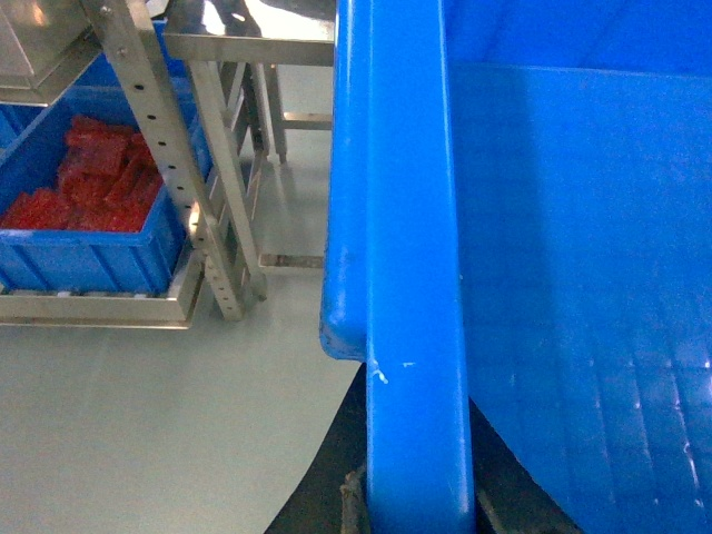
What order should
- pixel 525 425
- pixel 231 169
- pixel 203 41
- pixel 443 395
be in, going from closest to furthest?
pixel 443 395 < pixel 525 425 < pixel 203 41 < pixel 231 169

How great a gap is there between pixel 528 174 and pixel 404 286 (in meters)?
0.22

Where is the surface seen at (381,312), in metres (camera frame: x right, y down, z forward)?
(0.002, 0.005, 0.069)

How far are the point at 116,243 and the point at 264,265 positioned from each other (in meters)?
0.39

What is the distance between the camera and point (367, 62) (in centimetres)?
8.4

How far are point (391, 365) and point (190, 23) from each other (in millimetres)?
737

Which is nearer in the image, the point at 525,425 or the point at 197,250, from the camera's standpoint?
the point at 525,425

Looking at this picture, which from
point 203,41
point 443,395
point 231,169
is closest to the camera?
point 443,395

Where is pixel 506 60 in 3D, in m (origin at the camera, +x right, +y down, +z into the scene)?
(0.091, -0.140, 0.287)

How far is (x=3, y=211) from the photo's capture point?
90.0 centimetres

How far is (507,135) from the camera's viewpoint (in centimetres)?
27.2

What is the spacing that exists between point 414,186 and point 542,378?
18.3 centimetres

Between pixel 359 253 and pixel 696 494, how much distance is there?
23.9 centimetres

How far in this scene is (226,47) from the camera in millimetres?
637

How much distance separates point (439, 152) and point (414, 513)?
0.184 ft

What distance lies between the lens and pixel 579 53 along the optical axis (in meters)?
0.28

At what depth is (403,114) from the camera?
3.08 inches

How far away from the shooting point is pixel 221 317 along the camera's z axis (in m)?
1.24

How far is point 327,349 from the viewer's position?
0.09 meters

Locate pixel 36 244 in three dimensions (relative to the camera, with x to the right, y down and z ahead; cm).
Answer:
(-58.3, -5.8, 78.7)

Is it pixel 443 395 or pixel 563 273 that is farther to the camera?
pixel 563 273

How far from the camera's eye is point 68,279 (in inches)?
34.18

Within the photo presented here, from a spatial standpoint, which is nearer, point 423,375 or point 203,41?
point 423,375
